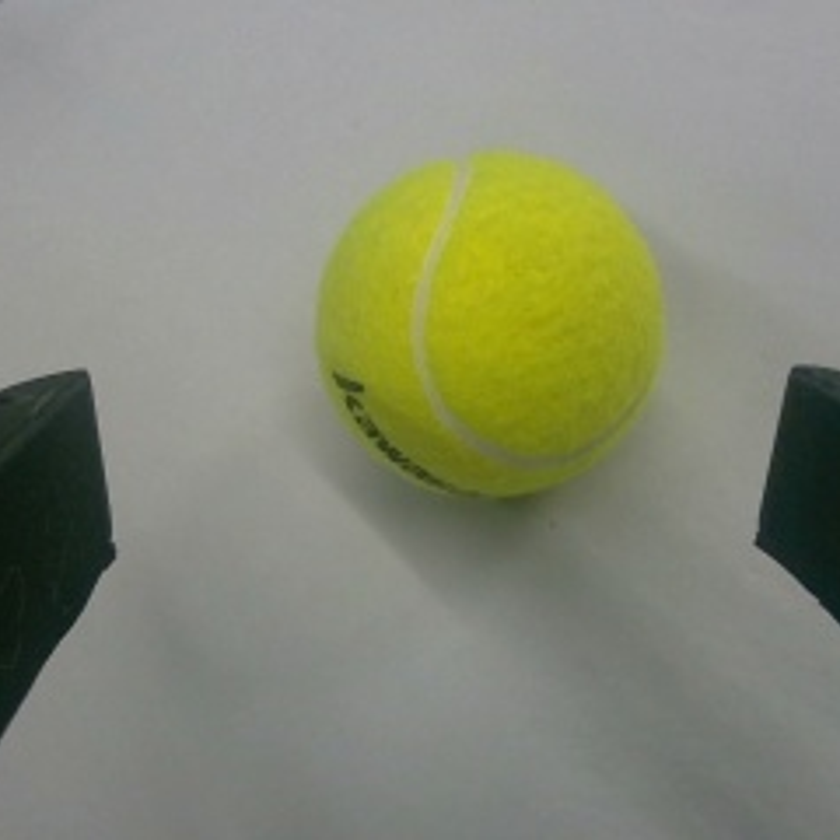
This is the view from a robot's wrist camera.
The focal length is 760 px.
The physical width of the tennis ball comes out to 6.1 cm.
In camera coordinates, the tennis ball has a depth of 11.9 cm.
